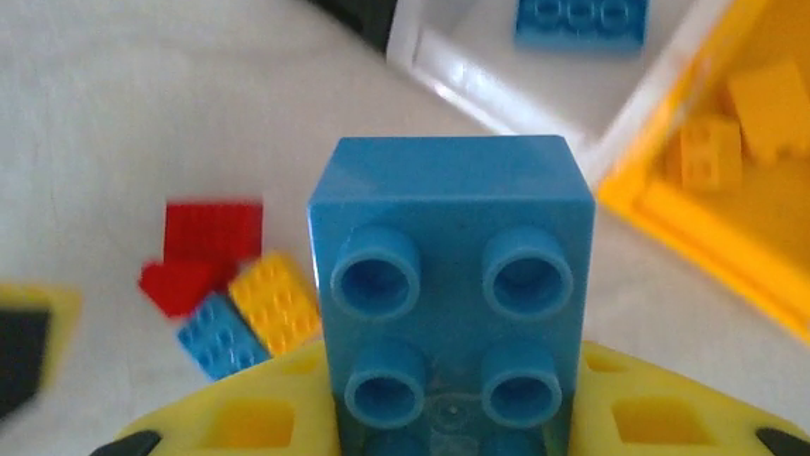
Width-wise, the yellow brick at pixel (x=769, y=102) comes in at 3.3 centimetres.
The camera depth at the studded blue plastic brick at pixel (x=449, y=243) is 6.4 centimetres.
